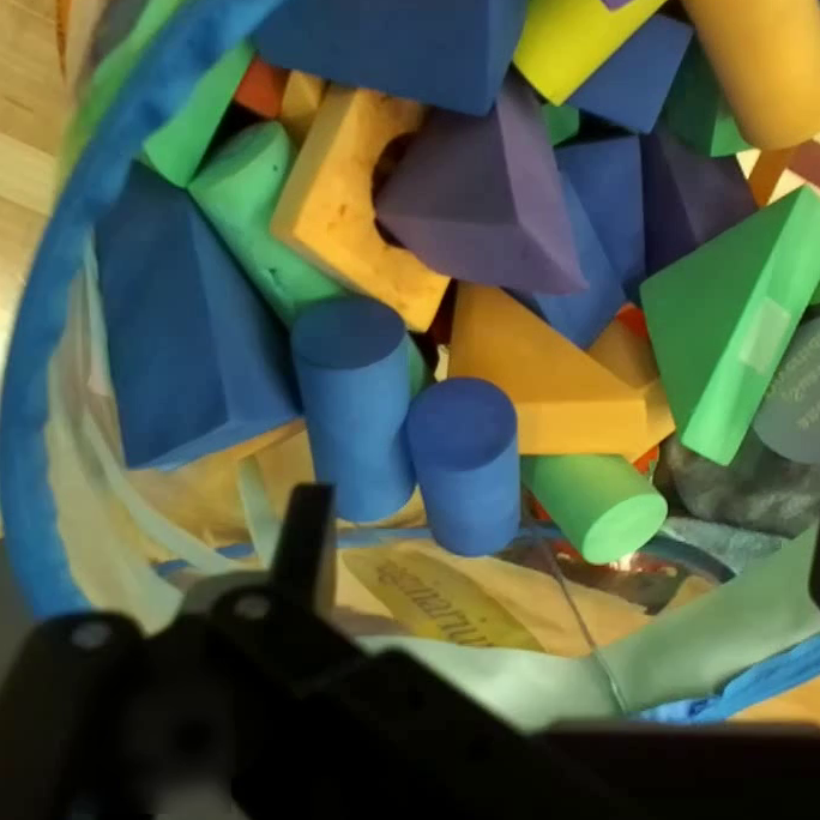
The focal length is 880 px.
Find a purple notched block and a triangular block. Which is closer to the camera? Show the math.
Purple notched block: at (697, 197), depth ≈ 36.4 cm
Triangular block: at (579, 407), depth ≈ 33.1 cm
Depths: 33.1 < 36.4
Answer: triangular block
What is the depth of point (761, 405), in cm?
34.8
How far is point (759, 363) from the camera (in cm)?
33.7
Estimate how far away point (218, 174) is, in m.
0.279
